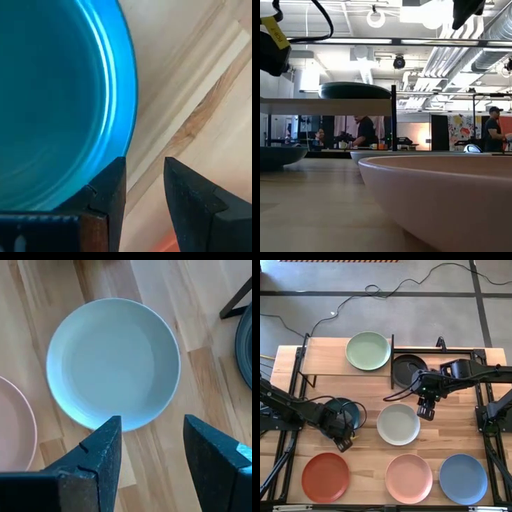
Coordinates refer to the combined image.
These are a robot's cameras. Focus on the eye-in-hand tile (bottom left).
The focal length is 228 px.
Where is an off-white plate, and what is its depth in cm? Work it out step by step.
Position in the image: (113, 363)
Opposite edges: (46, 365), (181, 365)
Apparent size = 181 - 46 = 135 px
Physical size ≈ 19.8 cm
Depth = focal length × physical size / apparent size = 228 × 19.8 / 135 = 33.4 cm
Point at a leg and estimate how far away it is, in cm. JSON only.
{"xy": [246, 289], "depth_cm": 26.4}
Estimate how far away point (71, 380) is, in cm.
35.7
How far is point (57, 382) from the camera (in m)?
0.342
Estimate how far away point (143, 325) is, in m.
0.349
